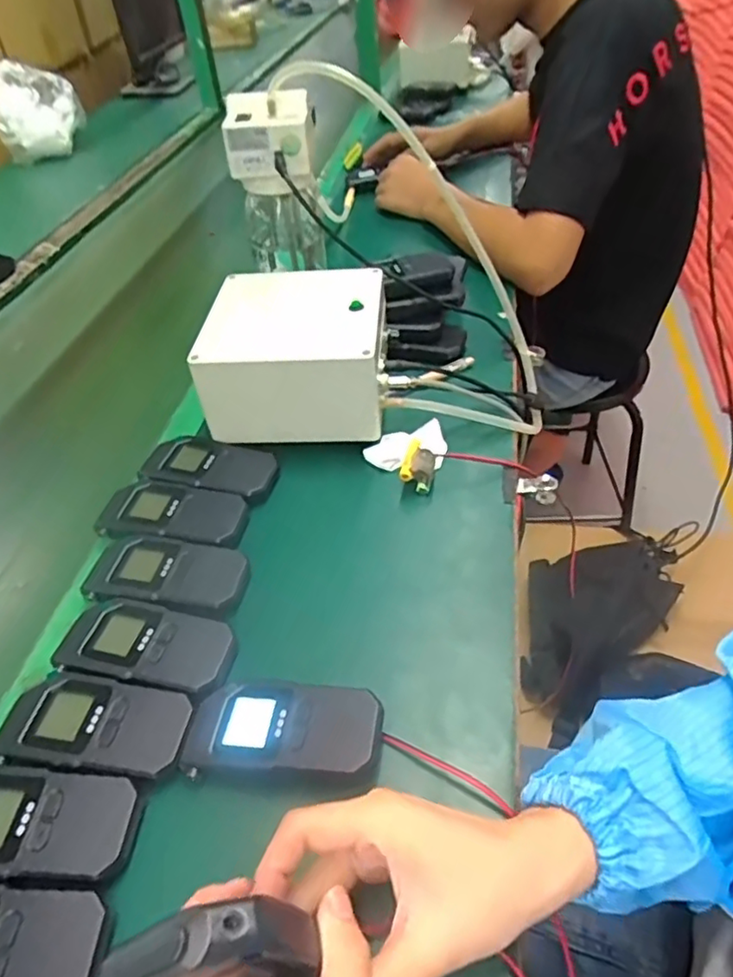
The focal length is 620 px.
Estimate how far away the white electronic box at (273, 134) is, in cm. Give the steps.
Edges: (265, 91), (265, 194)
Physical size ≈ 10.4 cm
Apparent size = 194 − 91 = 103 px
Distance from the camera = focal length × physical size / apparent size = 620 × 10.4 / 103 = 62.6 cm
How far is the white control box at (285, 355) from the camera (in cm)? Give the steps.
Edges: (187, 356), (384, 356)
Physical size ≈ 18.9 cm
Apparent size = 384 − 187 = 197 px
Distance from the camera = focal length × physical size / apparent size = 620 × 18.9 / 197 = 59.5 cm
